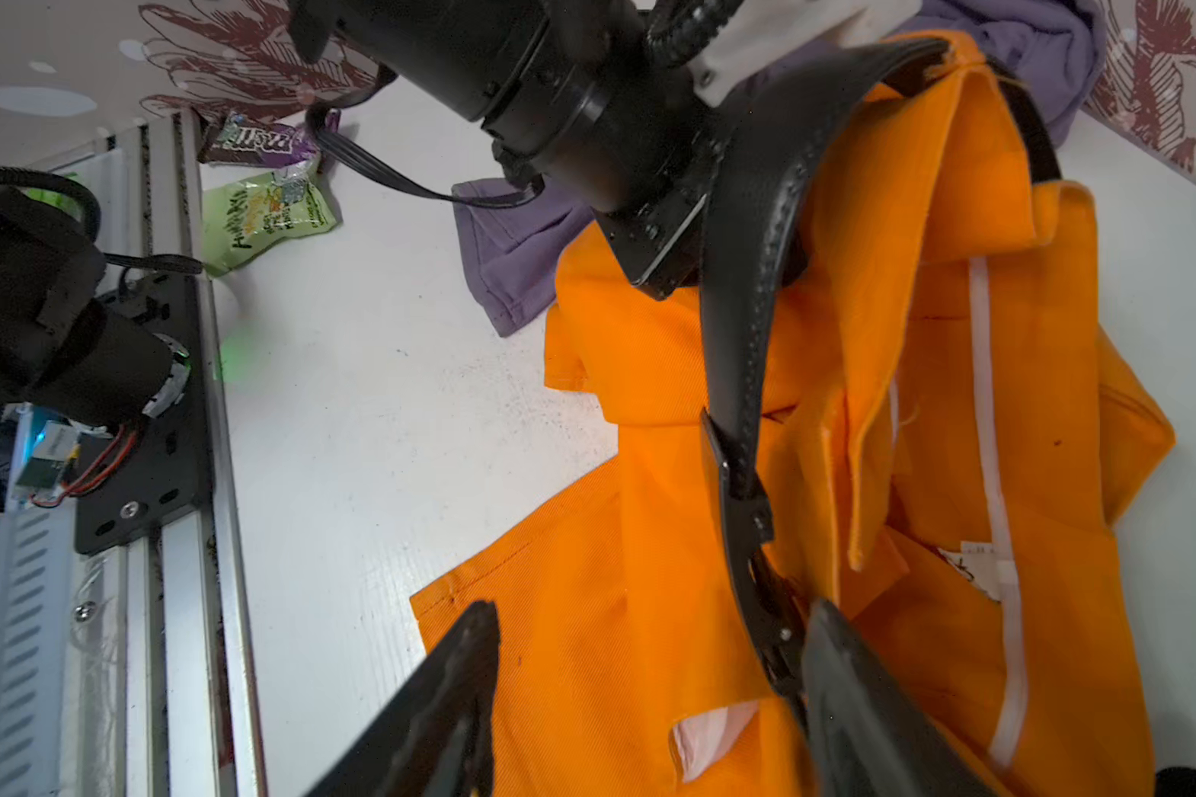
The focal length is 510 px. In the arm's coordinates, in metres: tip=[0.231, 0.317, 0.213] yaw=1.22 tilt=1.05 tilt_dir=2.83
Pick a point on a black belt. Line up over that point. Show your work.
Black belt: pixel (748, 263)
Spot straight below the gripper: (673, 667)
Gap right in the image ≈ 0.023 m
Gap up in the image ≈ 0.073 m
Image right, in the arm's axes = (cos(yaw), sin(yaw)) = (cos(1.22), sin(1.22)) = (0.344, 0.939)
Image up, in the arm's axes = (-sin(yaw), cos(yaw)) = (-0.939, 0.344)
Move = gap right × image right + gap up × image up = 0.023 × (0.344, 0.939) + 0.073 × (-0.939, 0.344) = (-0.061, 0.047) m
Target = tip + move = (0.231, 0.317) + (-0.061, 0.047) = (0.170, 0.364) m
Length of the move = √((-0.061)² + 0.047²) = 0.077 m
Lined up before the move (within 0.02 m)? 0.077 ≥ 0.02, so no
